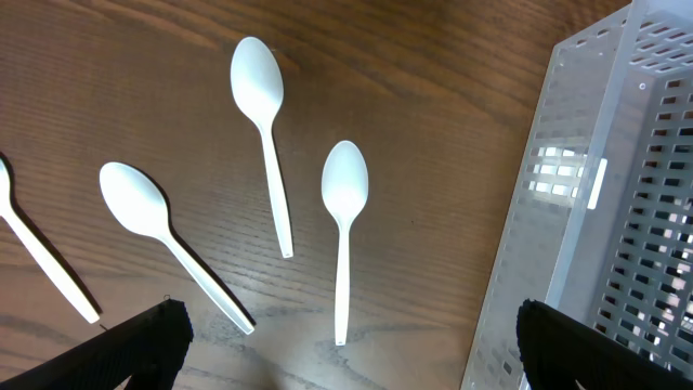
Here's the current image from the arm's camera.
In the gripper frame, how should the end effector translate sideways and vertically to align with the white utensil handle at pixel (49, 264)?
Move the gripper 22.4 cm to the left and 8.9 cm down.
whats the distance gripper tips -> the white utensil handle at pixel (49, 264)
It's 27.9 cm.
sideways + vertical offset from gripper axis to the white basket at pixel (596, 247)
The sideways and vertical offset from the gripper's axis to the white basket at pixel (596, 247) is 22.4 cm to the right and 10.8 cm down.
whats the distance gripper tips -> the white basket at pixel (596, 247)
It's 31.5 cm.
